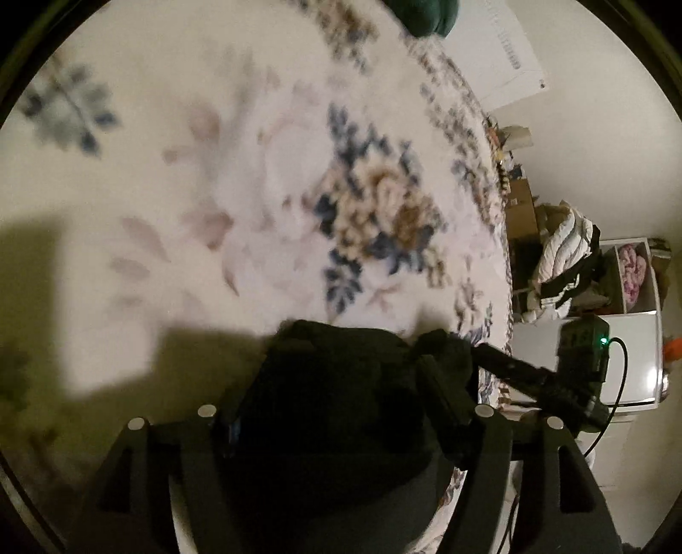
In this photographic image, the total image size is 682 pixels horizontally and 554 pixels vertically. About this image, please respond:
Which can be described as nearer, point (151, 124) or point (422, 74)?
point (151, 124)

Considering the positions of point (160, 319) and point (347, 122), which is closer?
point (160, 319)

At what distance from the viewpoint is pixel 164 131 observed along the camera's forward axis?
0.102 metres

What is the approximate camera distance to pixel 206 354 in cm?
12.4

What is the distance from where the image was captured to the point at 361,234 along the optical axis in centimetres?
21.3

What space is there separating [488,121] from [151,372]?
180.9 centimetres

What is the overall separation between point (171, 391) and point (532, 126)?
203.7cm

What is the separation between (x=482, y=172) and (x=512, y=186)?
52.07 inches

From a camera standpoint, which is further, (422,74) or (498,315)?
(498,315)

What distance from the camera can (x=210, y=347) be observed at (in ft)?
0.415

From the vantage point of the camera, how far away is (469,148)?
20.80 inches

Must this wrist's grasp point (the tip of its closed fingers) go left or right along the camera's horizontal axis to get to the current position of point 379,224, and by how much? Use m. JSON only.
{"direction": "right", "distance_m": 0.035}

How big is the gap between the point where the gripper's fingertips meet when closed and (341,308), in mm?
67

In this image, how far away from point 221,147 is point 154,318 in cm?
10.6

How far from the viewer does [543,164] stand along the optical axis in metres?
1.360

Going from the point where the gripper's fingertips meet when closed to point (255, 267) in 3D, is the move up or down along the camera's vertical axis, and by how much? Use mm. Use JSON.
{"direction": "up", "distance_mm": 48}

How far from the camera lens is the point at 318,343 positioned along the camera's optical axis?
0.157m

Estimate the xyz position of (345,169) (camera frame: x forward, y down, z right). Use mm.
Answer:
(202, -101, 3)

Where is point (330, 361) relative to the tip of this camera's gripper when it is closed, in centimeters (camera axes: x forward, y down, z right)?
(1.7, 0.7, -0.6)

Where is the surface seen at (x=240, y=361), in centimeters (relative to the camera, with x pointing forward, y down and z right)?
(13.9, 4.1, -5.9)

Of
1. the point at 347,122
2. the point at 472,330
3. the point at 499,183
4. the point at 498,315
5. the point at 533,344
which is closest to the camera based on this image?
the point at 347,122

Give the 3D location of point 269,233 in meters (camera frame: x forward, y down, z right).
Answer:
(0.155, -0.035, -0.045)

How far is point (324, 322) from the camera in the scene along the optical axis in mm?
184

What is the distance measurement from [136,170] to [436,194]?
34.0 centimetres

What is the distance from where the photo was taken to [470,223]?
42.2 cm

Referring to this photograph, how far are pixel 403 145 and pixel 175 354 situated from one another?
1.018ft

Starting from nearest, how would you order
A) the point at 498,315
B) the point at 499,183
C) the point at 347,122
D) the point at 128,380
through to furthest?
the point at 128,380 < the point at 347,122 < the point at 498,315 < the point at 499,183
